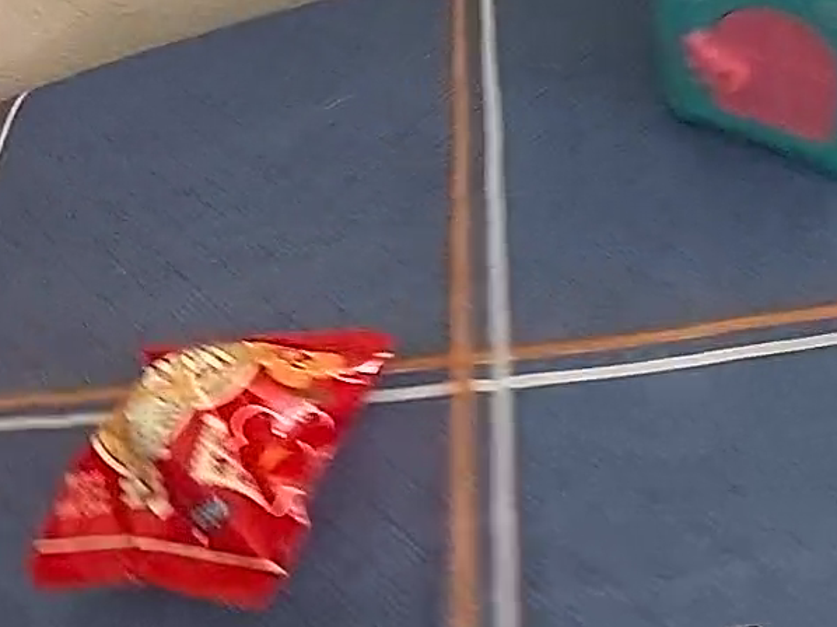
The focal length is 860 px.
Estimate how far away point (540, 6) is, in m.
0.258
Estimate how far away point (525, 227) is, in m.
0.224
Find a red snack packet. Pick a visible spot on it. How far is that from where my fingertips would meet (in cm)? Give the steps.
Where the fingertips would meet: pixel (346, 614), depth: about 12.9 cm
Red snack packet: pixel (186, 494), depth: about 17.8 cm
Ahead = object depth - fingertip depth = 17.8 - 12.9 = 4.9 cm
Right of the fingertips: about -3.3 cm
Down from the fingertips: about -1.2 cm
Total distance = sqrt(ahead^2 + right^2 + down^2) = sqrt(4.9^2 + (-3.3)^2 + (-1.2)^2) = 6.0 cm
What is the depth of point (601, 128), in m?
0.230
